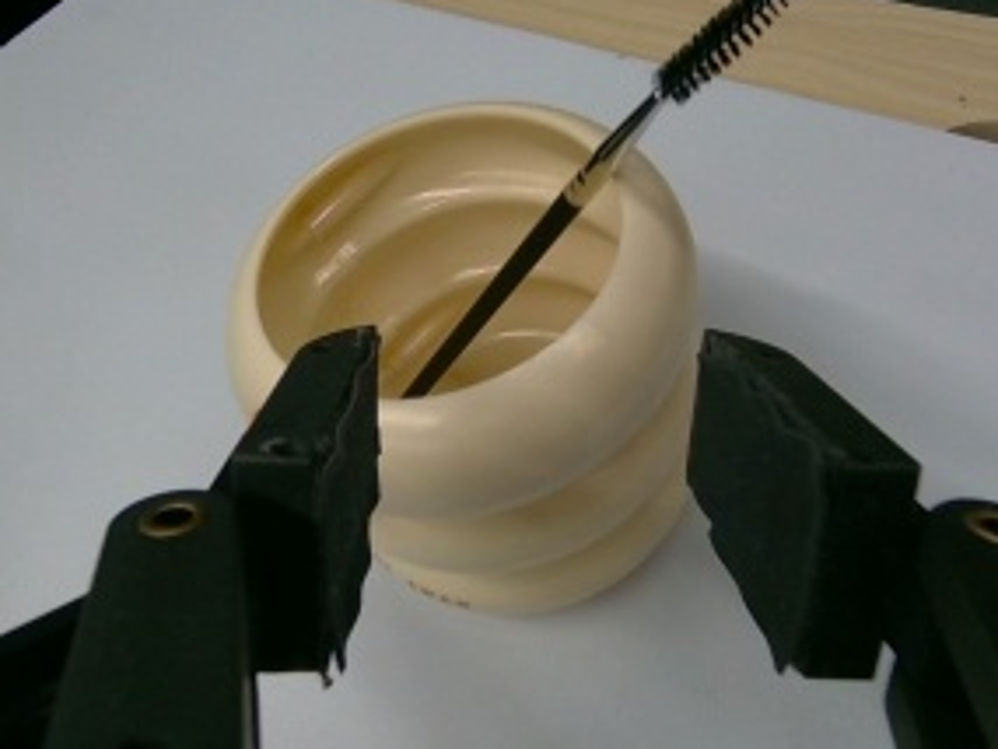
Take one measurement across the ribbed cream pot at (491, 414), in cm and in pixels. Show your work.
Real size ≈ 12.4 cm
Opposite edges: (463, 106), (463, 603)
Size in pixels = 603 - 106 = 497 px
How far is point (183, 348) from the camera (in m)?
0.30
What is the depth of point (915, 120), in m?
0.30
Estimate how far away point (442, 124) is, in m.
0.18
